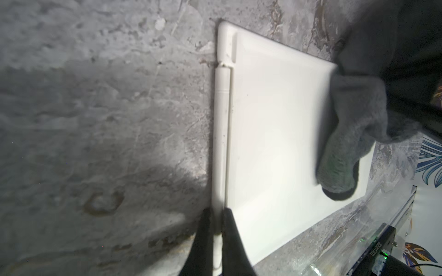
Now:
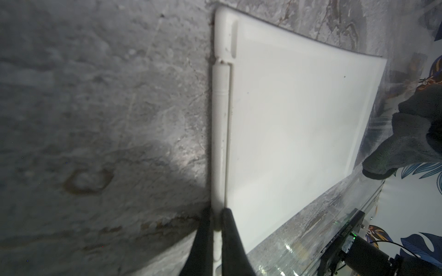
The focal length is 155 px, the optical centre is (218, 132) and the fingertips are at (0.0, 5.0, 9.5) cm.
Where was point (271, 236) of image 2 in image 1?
[282, 254]
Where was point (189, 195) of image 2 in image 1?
[192, 213]
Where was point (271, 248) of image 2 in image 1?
[284, 269]
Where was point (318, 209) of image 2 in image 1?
[336, 225]
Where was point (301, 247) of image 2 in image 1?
[320, 267]
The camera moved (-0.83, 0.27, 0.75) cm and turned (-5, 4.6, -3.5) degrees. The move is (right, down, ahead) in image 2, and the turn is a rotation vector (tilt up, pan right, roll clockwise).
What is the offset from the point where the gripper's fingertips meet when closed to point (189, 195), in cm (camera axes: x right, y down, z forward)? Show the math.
In image 1: (192, 213)
Lens distortion: small
Corrected for the turn = (192, 213) rotated by (5, -4.6, 3.5) degrees = (176, 196)
Parallax in x = 176 - 189 = -13 px
Pixels from centre = 176 - 218 = -42 px
Depth = (focal length · move right - pixels from centre · move ahead) / parallax = (155 · (-0.83) - (-42) · 0.75) / (-13) = (-128.65 - (-31.5)) / (-13) = -97.15 / (-13) = 7.5 cm
Right of the camera = (x - centre x) · depth / focal length = (189 - 218) · 7.5 / 155 = -1.4 cm
Down from the camera = (y - centre y) · depth / focal length = (195 - 132) · 7.5 / 155 = 3.0 cm
Offset = (right, down, depth) - fingertips = (-1.4, 3.0, 7.5) - (0.0, 5.0, 9.5) = (-1.4, -2.0, -2.0) cm
Between the fingers? no
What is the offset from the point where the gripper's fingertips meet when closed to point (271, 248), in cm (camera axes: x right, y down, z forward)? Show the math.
In image 1: (284, 269)
Lens distortion: small, but non-square pixels can throw off triangulation
Depth ≈ 15.8 cm
Right of the camera ≈ 5.4 cm
Down from the camera ≈ 11.2 cm
Offset = (right, down, depth) - fingertips = (5.4, 11.2, 15.8) - (0.0, 5.0, 9.5) = (5.4, 6.2, 6.3) cm
Between the fingers? no
